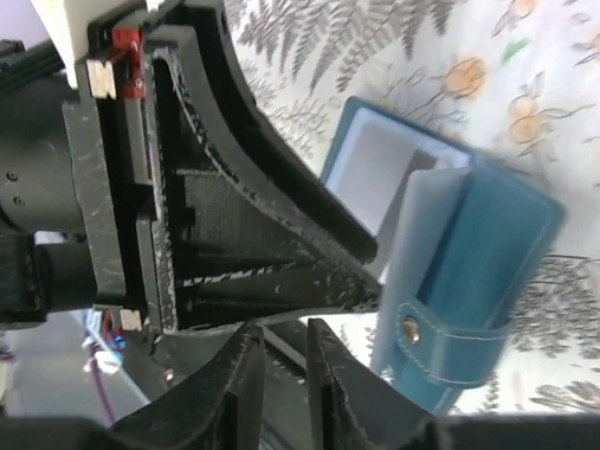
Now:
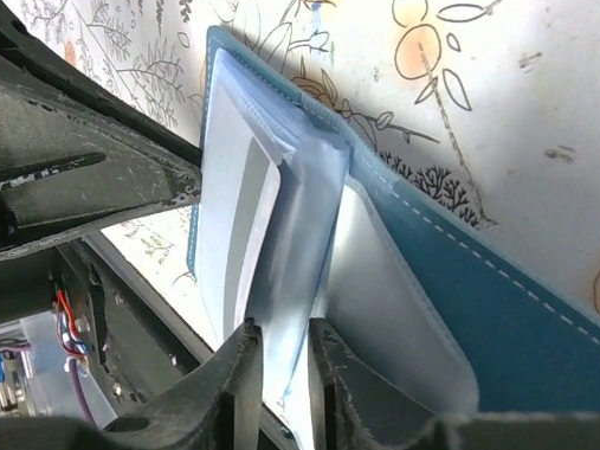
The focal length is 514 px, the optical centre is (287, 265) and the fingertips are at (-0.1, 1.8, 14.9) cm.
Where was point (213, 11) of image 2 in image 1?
[369, 88]
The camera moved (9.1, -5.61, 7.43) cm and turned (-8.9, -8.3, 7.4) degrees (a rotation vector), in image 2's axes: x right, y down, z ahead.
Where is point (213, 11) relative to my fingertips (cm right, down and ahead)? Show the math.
In image 1: (369, 88)
Lens distortion: small
Without the rotation = (369, 88) rotated by (8.9, 8.3, -7.4) degrees = (425, -30)
Shift in x = 425 - 213 = 212 px
Pixels from centre = 425 - 287 = 138 px
Depth = (focal length × move right - pixels from centre × move ahead) / shift = (514 × 9.1 - 138 × 7.43) / 212 = (4677.4 - 1025.34) / 212 = 3652.06 / 212 = 17.2 cm
Right of the camera = (x - centre x) × depth / focal length = (213 - 287) × 17.2 / 514 = -2.5 cm
Down from the camera = (y - centre y) × depth / focal length = (11 - 265) × 17.2 / 514 = -8.5 cm
Offset = (right, down, depth) - fingertips = (-2.5, -8.5, 17.2) - (-0.1, 1.8, 14.9) = (-2.4, -10.3, 2.3) cm
If I closed now, would that point be between the fingertips? no
